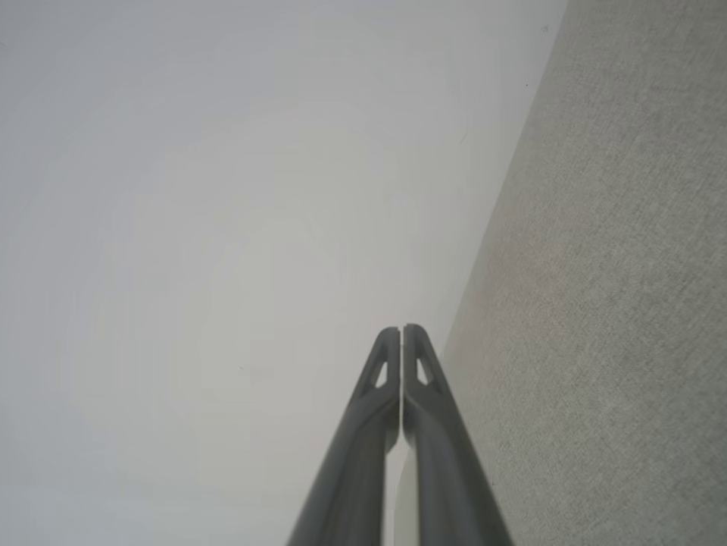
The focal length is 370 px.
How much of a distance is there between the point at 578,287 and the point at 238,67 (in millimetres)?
457

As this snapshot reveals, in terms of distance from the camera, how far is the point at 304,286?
60.1 cm

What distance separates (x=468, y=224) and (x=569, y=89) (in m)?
0.313

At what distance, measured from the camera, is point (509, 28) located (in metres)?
0.464

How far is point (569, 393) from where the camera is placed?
20.6cm

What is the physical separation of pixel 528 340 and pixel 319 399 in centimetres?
53.1

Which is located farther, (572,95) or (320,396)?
(320,396)

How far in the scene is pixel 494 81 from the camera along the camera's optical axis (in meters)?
0.490

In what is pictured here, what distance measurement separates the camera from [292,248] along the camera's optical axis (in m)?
0.573

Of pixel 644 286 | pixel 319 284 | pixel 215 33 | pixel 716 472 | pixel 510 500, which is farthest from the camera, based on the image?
pixel 319 284

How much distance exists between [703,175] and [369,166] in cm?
42.3

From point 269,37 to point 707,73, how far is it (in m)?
0.448

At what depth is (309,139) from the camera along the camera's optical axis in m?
0.505

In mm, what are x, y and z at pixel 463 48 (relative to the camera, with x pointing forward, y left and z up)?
(473, -131, 292)

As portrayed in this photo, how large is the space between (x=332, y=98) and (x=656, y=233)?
0.424 metres

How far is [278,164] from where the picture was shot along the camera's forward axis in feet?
1.698

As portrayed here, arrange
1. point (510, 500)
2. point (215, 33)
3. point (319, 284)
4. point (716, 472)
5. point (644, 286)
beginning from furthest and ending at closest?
1. point (319, 284)
2. point (215, 33)
3. point (510, 500)
4. point (644, 286)
5. point (716, 472)

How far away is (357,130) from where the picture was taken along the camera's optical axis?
0.506m

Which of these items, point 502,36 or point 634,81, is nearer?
point 634,81

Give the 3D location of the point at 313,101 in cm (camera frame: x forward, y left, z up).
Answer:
(48.6, 6.4, 22.1)

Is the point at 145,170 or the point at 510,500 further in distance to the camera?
the point at 145,170

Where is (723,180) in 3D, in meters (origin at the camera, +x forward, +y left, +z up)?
(0.131, -0.140, 0.036)

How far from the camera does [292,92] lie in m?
0.480
